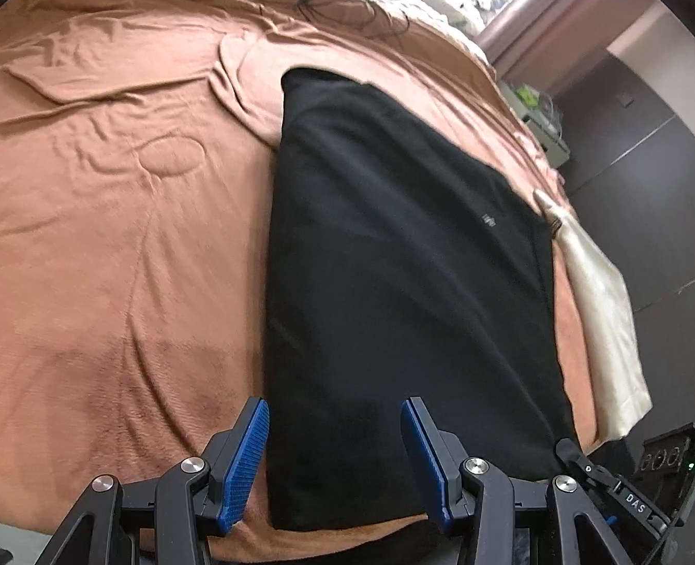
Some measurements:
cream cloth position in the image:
(598, 314)
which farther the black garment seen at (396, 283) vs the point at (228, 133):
The point at (228, 133).
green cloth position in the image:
No green cloth visible.
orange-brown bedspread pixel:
(70, 219)
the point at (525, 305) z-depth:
21.0cm.
